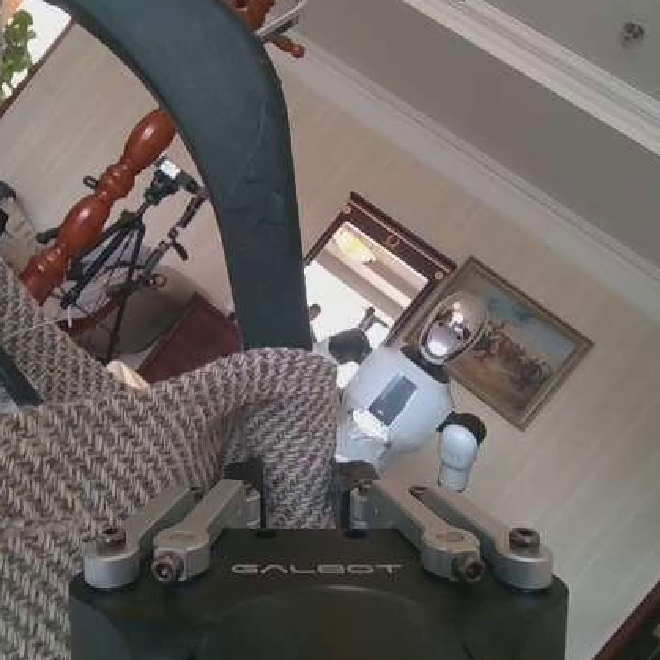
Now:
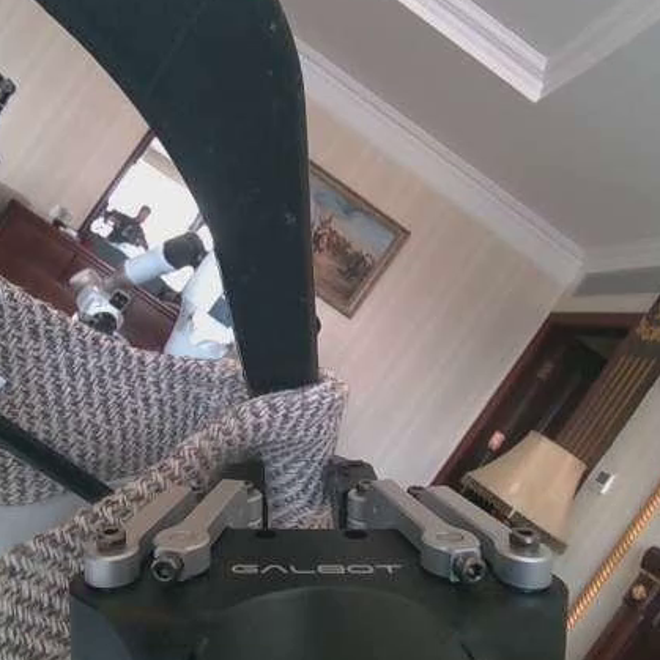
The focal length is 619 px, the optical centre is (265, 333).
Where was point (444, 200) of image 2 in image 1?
[635, 310]
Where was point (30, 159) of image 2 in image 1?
[214, 258]
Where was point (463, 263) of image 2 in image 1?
[658, 380]
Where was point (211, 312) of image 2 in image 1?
[371, 408]
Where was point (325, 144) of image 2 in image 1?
[501, 250]
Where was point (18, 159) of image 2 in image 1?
[204, 258]
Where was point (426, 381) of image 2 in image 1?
[610, 509]
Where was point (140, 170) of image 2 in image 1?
[313, 271]
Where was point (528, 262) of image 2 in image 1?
out of view
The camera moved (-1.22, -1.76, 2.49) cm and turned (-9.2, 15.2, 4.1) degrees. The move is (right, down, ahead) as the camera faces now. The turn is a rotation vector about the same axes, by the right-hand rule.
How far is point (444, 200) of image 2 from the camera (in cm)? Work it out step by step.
In image 1: (635, 310)
Lens distortion: small
Without the rotation = (635, 310) rotated by (9.2, -15.2, -4.1) degrees = (438, 198)
Parallax in x = 438 − 444 = -6 px, too small to triangulate
Depth by eye ≈ 361.3 cm
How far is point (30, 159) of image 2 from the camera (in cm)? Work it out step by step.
In image 1: (214, 258)
Lens distortion: small
Without the rotation = (214, 258) rotated by (9.2, -15.2, -4.1) degrees = (26, 156)
Parallax in x = 26 − 30 = -4 px, too small to triangulate
Depth by eye ≈ 341.8 cm
